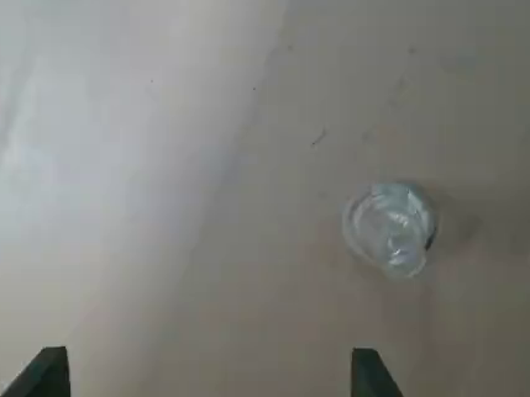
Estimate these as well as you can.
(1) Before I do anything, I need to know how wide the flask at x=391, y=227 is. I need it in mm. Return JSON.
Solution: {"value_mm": 92}
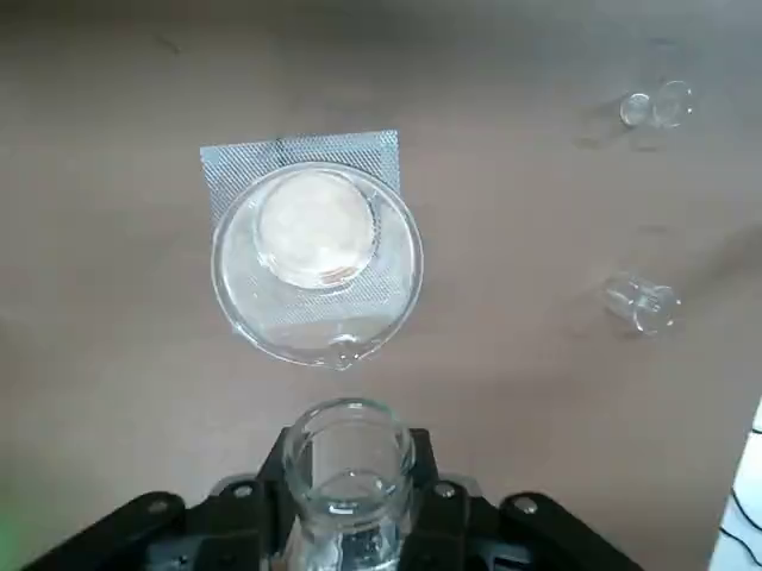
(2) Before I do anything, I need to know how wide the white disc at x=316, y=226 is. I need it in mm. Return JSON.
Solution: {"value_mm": 77}
